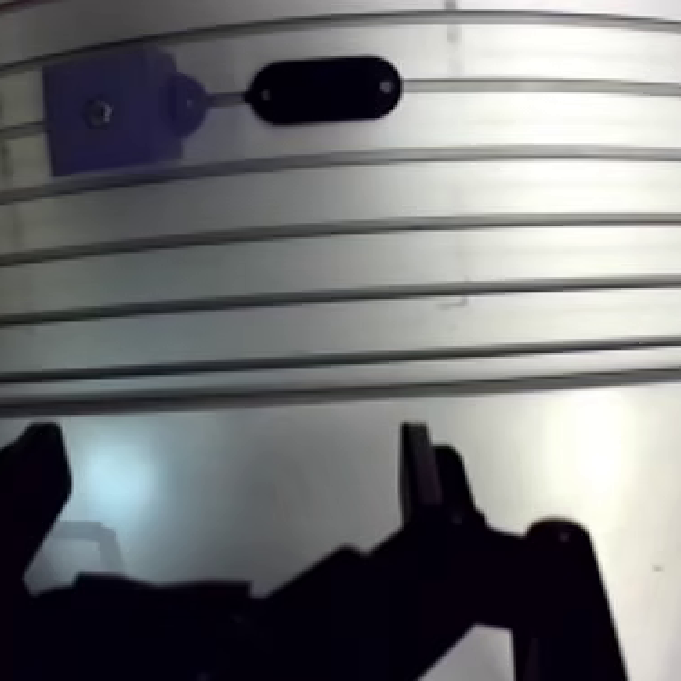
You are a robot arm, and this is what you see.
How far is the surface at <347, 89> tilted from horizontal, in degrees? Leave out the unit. 2
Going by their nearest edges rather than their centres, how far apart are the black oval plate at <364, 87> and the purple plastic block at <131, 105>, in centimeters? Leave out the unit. 3
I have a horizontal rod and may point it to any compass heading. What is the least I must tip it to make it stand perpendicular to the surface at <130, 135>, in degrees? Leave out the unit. 88
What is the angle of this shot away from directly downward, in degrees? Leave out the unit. 17
